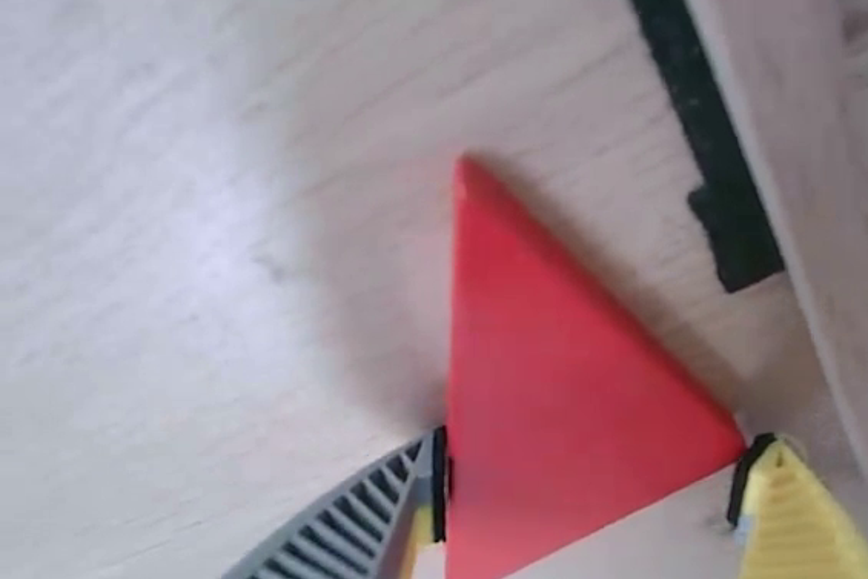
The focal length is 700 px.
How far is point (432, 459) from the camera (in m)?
0.110
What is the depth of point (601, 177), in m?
0.083
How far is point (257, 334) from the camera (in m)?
0.095
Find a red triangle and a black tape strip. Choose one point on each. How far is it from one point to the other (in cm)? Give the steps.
Red triangle: pixel (578, 423), depth ≈ 10.9 cm
Black tape strip: pixel (725, 205), depth ≈ 8.5 cm
Difference in the image plane ≈ 3.2 cm
Depth difference = 10.9 − 8.5 = 2.4 cm
Distance = √(difference in the image plane² + depth difference²) = √(3.2² + 2.4²) = 4.0 cm
